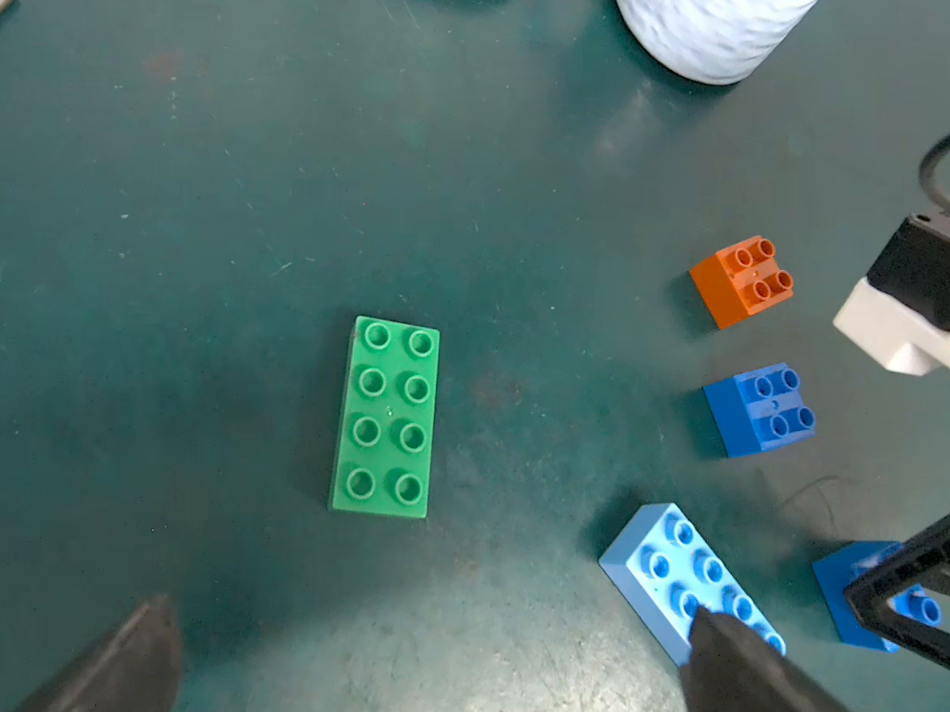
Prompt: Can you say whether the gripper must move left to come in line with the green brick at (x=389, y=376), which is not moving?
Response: yes

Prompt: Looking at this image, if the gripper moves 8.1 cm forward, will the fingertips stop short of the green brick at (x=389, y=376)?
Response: yes

